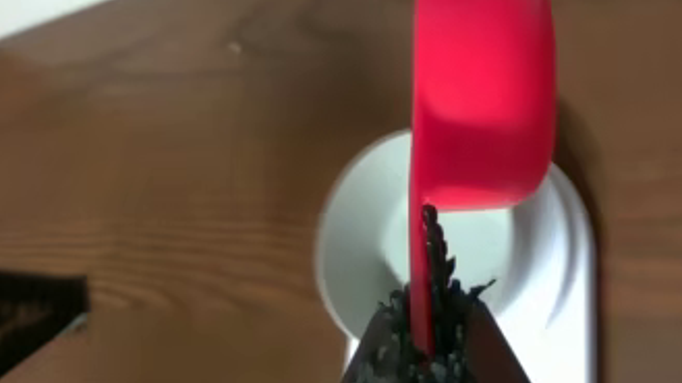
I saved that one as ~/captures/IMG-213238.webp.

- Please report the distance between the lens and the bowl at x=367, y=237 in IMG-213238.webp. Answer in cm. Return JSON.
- {"answer_cm": 40.7}
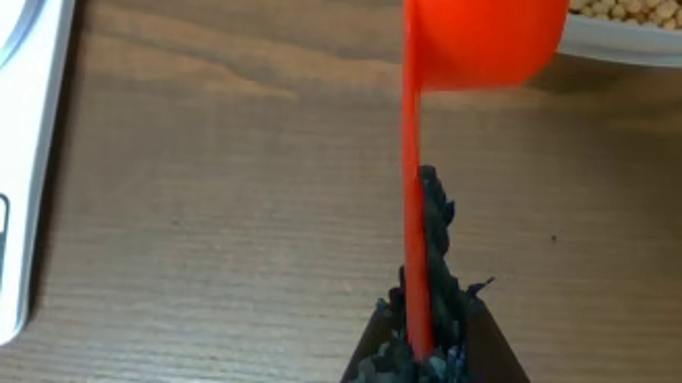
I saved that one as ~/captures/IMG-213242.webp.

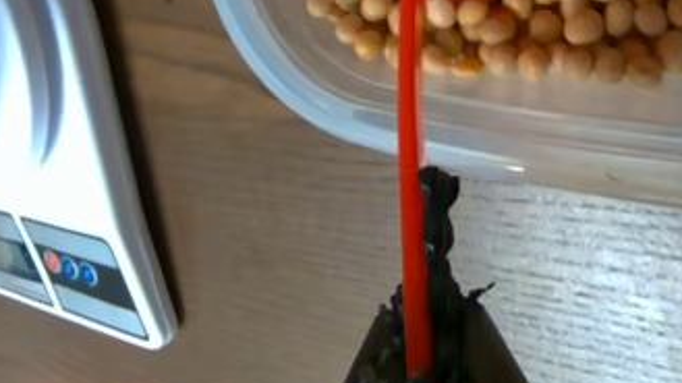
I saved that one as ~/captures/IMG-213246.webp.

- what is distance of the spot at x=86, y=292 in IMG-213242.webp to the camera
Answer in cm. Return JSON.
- {"answer_cm": 30.3}
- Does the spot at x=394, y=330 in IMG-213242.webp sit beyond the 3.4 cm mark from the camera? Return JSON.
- {"answer": true}
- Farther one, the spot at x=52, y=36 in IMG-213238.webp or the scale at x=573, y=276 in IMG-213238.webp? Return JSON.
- {"answer": "spot at x=52, y=36 in IMG-213238.webp"}
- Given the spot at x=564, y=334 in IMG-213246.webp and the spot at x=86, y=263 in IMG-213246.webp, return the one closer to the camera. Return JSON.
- {"answer": "spot at x=564, y=334 in IMG-213246.webp"}
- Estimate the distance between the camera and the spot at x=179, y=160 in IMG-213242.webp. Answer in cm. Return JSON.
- {"answer_cm": 30.3}
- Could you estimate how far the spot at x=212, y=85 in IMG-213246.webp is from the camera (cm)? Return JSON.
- {"answer_cm": 25.4}
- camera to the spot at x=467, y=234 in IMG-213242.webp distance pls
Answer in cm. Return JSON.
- {"answer_cm": 29.5}
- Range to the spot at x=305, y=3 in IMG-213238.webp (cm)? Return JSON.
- {"answer_cm": 59.2}
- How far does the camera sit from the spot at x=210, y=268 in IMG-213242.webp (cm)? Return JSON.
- {"answer_cm": 30.1}
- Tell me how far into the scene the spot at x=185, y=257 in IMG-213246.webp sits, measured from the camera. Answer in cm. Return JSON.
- {"answer_cm": 30.6}
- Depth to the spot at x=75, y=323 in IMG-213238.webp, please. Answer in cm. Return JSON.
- {"answer_cm": 29.6}
